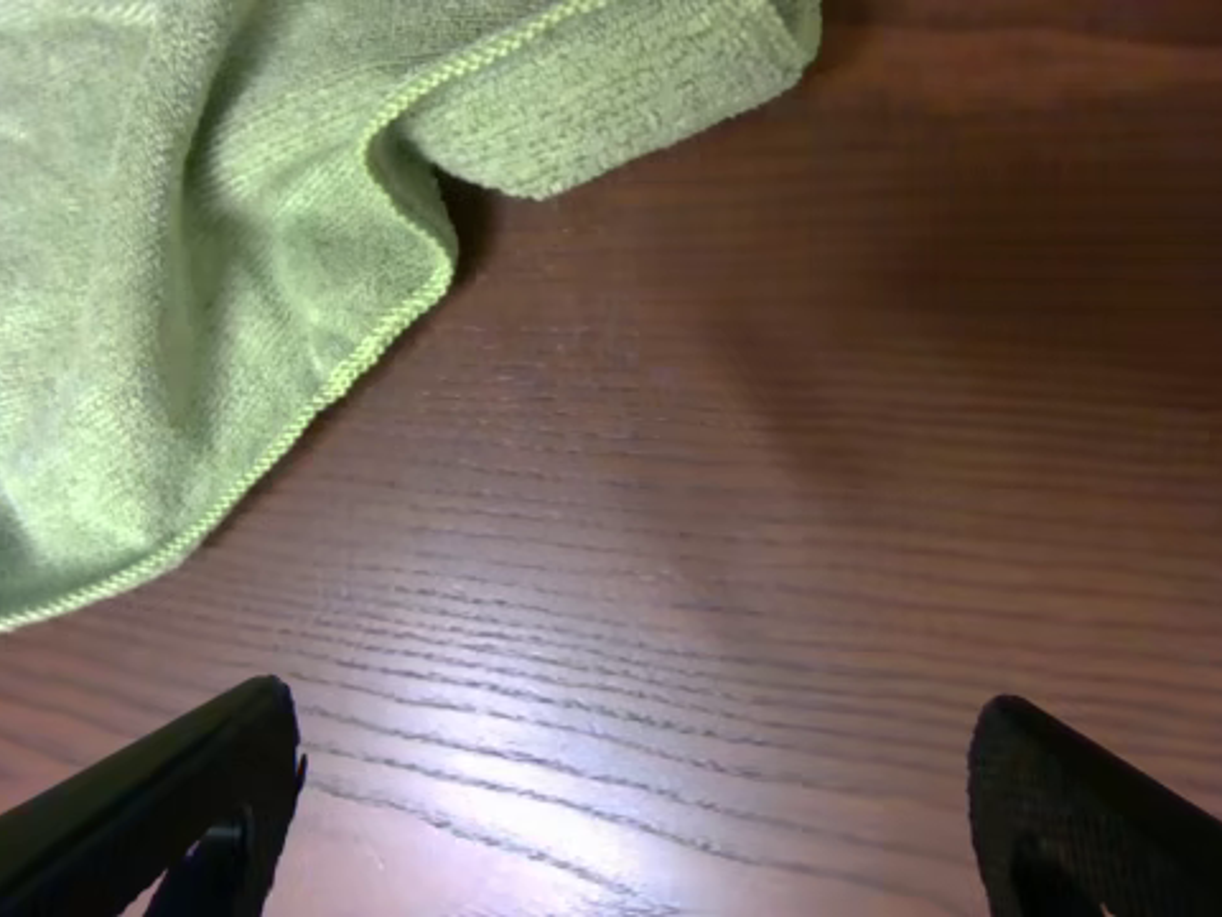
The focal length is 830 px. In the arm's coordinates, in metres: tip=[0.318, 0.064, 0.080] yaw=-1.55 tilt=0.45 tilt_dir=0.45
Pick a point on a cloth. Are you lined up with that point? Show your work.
Cloth: pixel (143, 225)
Spot straight below the gripper: (715, 601)
Gap right in the image ~ -0.118 m
Gap up in the image ~ 0.081 m
Image right, in the arm's axes = (cos(yaw), sin(yaw)) = (cos(-1.55), sin(-1.55)) = (0.021, -1.000)
Image up, in the arm's axes = (-sin(yaw), cos(yaw)) = (1.000, 0.021)
Move = gap right * image right + gap up * image up = -0.118 * (0.021, -1.000) + 0.081 * (1.000, 0.021) = (0.079, 0.120) m
New position = tip + move = (0.318, 0.064) + (0.079, 0.120) = (0.397, 0.184) m
Distance to move = sqrt(0.079**2 + 0.120**2) = 0.144 m
Lined up (within 0.02 m)? 0.144 >= 0.02, so no
